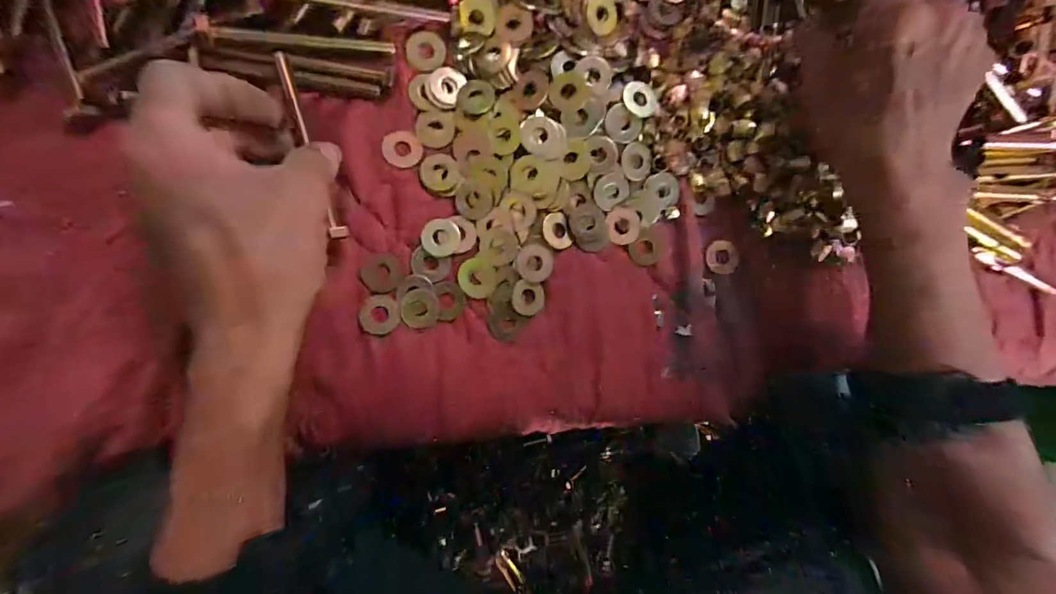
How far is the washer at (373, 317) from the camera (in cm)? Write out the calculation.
Edge pixels: (358, 315), (400, 315)
Real span ≈ 2.6 cm
Span in the image = 400 − 358 = 42 px
Focal length ≈ 440 px
Distance = focal length × real span / span in the image = 440 × 2.6 / 42 = 27.2 cm
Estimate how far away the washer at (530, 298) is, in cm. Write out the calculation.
Edge pixels: (526, 280), (526, 316)
Real span ≈ 2.4 cm
Span in the image = 316 − 280 = 36 px
Distance = focal length × real span / span in the image = 440 × 2.4 / 36 = 29.3 cm
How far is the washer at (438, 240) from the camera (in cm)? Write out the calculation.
Edge pixels: (420, 238), (461, 238)
Real span ≈ 2.7 cm
Span in the image = 461 − 420 = 41 px
Distance = focal length × real span / span in the image = 440 × 2.7 / 41 = 29.0 cm
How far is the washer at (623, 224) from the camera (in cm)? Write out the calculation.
Edge pixels: (621, 207), (621, 245)
Real span ≈ 2.6 cm
Span in the image = 245 − 207 = 38 px
Distance = focal length × real span / span in the image = 440 × 2.6 / 38 = 30.1 cm
